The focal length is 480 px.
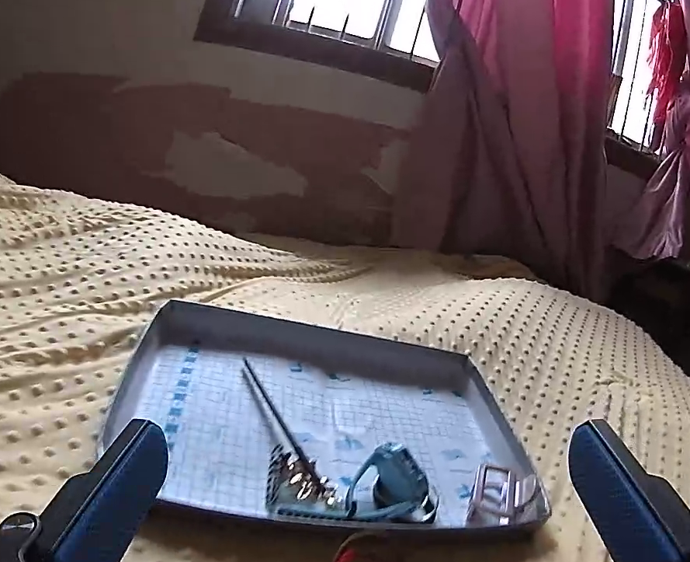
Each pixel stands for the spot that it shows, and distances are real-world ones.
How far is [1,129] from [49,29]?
12.39 inches

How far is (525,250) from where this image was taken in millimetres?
1259

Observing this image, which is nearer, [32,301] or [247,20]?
[32,301]

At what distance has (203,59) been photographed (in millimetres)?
1101

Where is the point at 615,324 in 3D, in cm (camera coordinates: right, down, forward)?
(50.2, 8.0, 78.5)

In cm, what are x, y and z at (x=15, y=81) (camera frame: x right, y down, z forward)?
(-94.1, -56.6, 102.7)

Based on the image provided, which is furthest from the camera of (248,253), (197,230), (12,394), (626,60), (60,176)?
(626,60)

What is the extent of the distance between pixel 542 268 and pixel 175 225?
989 mm

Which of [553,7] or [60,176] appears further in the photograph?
[60,176]

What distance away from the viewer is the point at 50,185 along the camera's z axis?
3.723 feet

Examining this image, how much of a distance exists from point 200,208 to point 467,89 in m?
0.77

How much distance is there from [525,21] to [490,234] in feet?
1.98

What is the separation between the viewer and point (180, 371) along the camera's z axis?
1.379 ft

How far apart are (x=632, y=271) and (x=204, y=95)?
133.5 centimetres

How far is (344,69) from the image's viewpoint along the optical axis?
1155 millimetres

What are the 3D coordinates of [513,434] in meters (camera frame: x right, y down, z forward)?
(0.162, 0.147, 0.423)

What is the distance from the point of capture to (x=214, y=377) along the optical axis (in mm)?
424

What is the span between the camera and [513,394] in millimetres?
527

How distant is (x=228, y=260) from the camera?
2.360 feet

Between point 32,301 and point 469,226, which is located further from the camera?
point 469,226

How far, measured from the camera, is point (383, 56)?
1.16 meters

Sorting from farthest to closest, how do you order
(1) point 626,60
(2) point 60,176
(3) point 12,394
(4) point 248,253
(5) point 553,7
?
1. (1) point 626,60
2. (2) point 60,176
3. (5) point 553,7
4. (4) point 248,253
5. (3) point 12,394

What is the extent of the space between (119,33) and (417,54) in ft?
2.70
